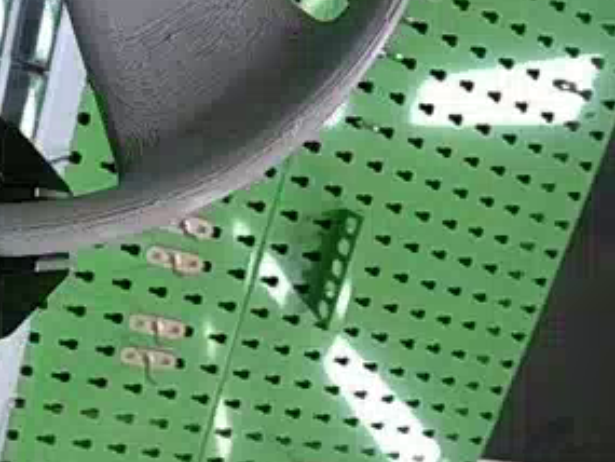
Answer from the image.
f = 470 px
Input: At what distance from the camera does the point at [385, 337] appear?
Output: 76.3 cm
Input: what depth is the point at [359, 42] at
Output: 14.4 cm
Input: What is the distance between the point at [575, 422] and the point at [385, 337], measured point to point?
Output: 55.0 cm
